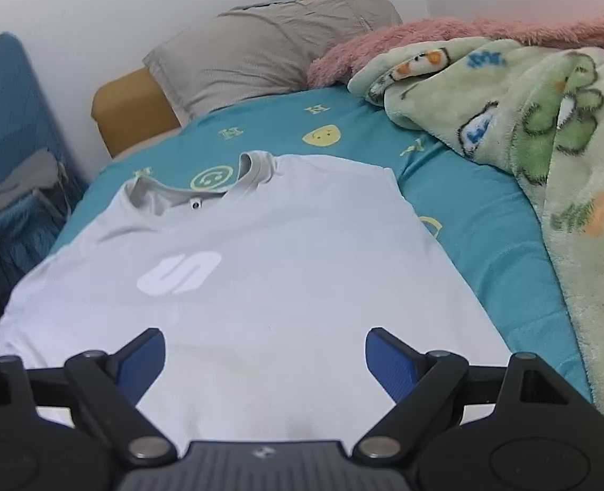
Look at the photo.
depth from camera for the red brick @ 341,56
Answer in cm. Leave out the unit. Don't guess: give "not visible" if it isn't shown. not visible
What's the depth of the spot at pixel 83,90 in this frame? Answer in cm. Leave out the unit. 105.6
Is distance camera to the spot at pixel 92,259 smaller than 110 centimetres? Answer yes or no. Yes
Between the bed @ 487,241 and the spot at pixel 73,215, how far is it? Answer in cm. Leave out the unit. Don't guess: give "not visible" if it isn't shown. 73.2
